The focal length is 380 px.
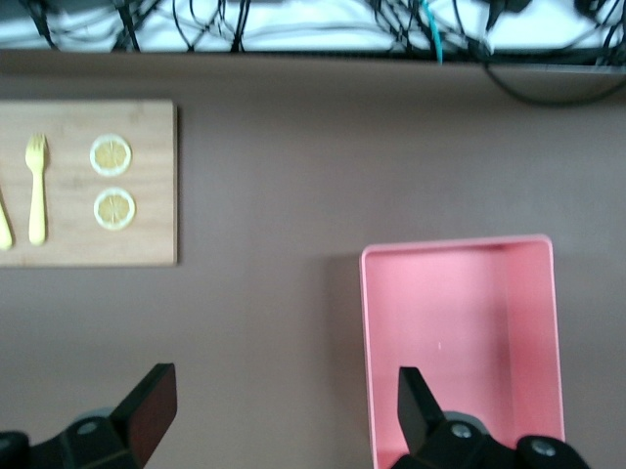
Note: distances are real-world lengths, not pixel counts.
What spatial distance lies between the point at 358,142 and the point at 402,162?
7.3 centimetres

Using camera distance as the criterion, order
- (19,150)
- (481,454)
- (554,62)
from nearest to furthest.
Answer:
(481,454) → (19,150) → (554,62)

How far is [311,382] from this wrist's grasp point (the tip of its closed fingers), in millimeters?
427

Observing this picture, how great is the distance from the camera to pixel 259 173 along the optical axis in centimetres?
56.6

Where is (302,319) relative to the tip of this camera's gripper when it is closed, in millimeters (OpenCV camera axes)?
(-8, 63, 399)

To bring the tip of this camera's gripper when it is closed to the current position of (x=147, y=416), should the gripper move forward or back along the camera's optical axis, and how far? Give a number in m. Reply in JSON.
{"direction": "back", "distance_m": 0.040}

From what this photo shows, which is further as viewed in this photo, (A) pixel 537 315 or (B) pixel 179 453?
(B) pixel 179 453

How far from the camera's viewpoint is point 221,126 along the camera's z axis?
1.860 feet

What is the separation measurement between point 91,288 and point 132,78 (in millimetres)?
321

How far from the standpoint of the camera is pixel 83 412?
55.2 cm

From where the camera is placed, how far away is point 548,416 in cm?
49.1

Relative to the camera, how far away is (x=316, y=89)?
57.1cm

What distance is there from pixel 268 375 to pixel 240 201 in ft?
0.859

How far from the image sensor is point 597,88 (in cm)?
57.9

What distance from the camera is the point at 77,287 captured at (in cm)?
55.6

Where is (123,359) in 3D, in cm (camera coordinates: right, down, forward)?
(-28.3, 18.2, 55.5)

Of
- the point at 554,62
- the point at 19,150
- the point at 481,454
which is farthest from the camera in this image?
the point at 554,62

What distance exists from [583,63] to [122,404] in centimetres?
73.7

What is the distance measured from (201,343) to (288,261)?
177mm

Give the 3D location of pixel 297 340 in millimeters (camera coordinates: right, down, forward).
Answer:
(-26, 155, 562)

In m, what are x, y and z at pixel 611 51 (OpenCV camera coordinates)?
(0.456, -0.285, 0.579)

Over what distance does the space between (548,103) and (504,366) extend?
40.9 cm

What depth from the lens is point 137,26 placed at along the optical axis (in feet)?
1.861

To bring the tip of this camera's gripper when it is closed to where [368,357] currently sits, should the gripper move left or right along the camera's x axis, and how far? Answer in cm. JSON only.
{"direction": "right", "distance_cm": 7.6}

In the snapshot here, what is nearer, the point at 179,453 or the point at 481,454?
the point at 481,454

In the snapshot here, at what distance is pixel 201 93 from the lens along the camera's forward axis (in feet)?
1.862

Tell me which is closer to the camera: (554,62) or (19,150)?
(19,150)
